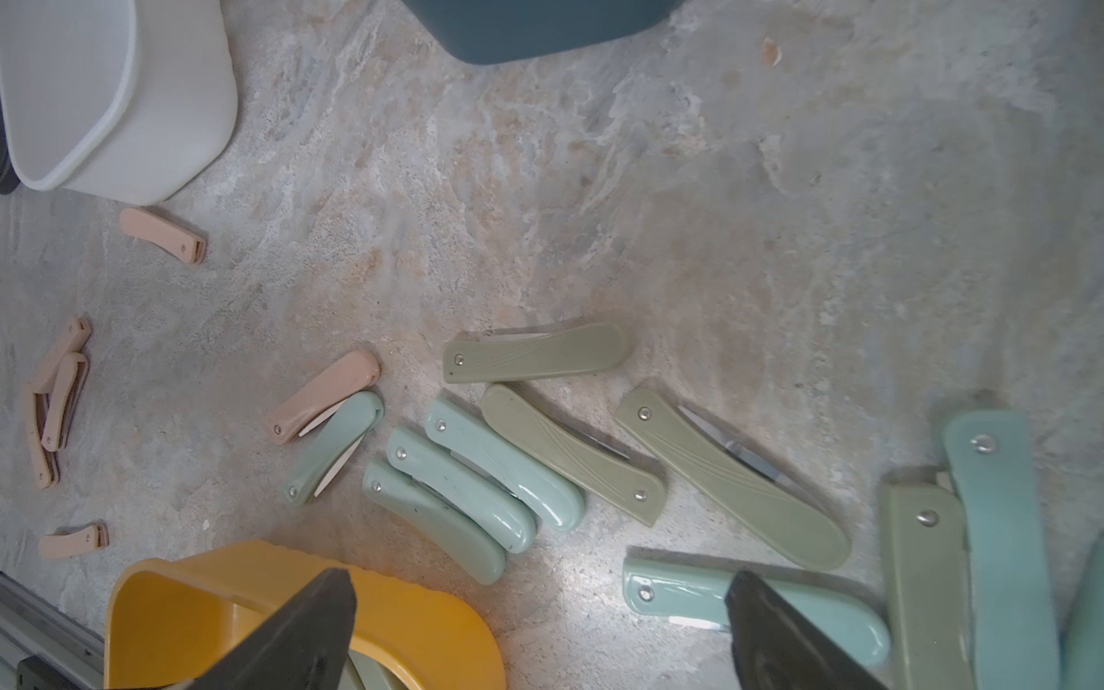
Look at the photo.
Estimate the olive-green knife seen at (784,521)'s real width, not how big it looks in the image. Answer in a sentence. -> Width-wise, the olive-green knife seen at (784,521) comes in at 19 mm.
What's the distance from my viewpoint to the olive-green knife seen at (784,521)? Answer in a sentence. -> From the viewpoint of this photo, the olive-green knife seen at (784,521) is 154 mm away.
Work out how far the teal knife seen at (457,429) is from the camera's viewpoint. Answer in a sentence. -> The teal knife seen at (457,429) lies at roughly 209 mm from the camera.
